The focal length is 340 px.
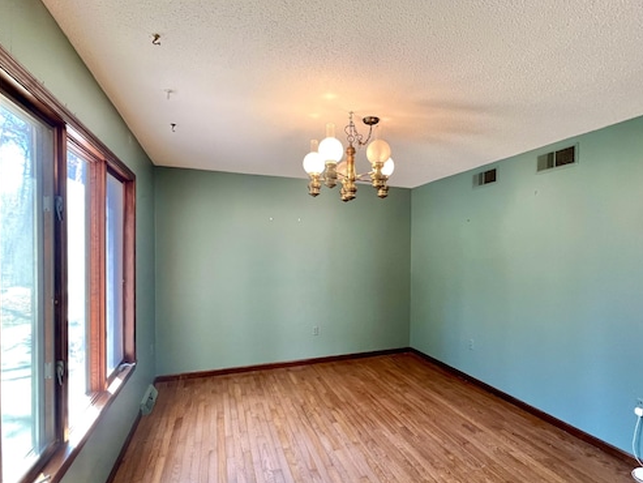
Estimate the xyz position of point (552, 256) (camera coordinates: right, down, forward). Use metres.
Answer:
(2.11, 0.14, 2.92)

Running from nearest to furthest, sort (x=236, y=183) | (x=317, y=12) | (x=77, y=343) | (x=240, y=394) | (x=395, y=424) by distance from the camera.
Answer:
(x=317, y=12) → (x=77, y=343) → (x=395, y=424) → (x=240, y=394) → (x=236, y=183)

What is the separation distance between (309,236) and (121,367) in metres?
2.52

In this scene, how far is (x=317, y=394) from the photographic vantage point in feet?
11.6

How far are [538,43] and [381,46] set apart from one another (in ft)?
2.38

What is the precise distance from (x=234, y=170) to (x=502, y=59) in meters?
3.17

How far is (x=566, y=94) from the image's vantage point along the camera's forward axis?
2018 mm

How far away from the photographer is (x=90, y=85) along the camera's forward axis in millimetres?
1996

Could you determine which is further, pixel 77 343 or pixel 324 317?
pixel 324 317

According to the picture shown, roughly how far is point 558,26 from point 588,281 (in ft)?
6.84

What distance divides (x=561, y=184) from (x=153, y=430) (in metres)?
4.12

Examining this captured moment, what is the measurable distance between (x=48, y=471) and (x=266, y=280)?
2.99m

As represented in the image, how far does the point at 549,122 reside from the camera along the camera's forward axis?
2.46 m

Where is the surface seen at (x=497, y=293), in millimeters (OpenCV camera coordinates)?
(1912, 563, 3487)

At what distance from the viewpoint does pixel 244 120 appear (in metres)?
2.59

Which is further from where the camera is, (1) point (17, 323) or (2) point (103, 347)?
(2) point (103, 347)

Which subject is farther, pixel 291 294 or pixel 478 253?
pixel 291 294

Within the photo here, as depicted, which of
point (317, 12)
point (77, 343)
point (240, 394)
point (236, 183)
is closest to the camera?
point (317, 12)

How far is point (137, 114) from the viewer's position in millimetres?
2572

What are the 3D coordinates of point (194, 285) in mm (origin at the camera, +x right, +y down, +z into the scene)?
(-1493, 538, 4156)

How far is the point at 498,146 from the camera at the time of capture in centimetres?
308

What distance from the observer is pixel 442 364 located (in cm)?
426

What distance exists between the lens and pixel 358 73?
6.12 feet
